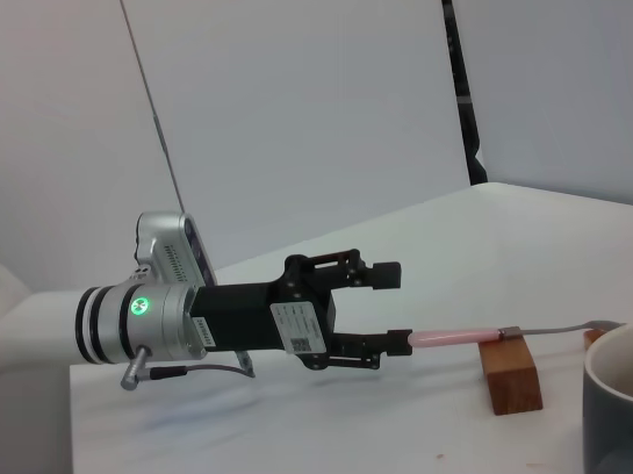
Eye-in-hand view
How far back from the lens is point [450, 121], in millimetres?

970 millimetres.

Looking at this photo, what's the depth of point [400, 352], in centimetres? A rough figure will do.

49 centimetres.

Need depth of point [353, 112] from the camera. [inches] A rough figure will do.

36 inches.

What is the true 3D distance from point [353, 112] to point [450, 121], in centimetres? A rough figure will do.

15 centimetres.

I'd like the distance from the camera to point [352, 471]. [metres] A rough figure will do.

0.42 metres.

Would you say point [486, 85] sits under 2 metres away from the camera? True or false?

True.

